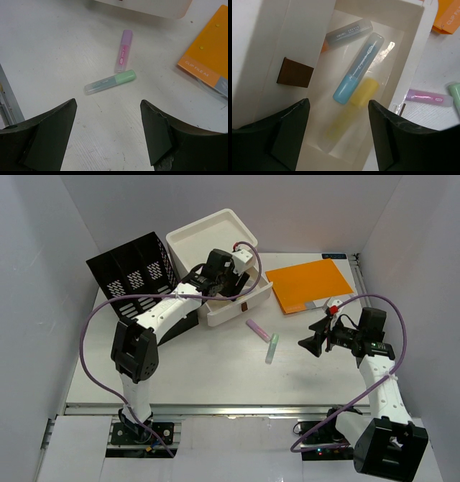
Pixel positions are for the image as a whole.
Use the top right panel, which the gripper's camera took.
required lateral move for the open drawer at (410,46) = right
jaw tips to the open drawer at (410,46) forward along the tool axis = 52 mm
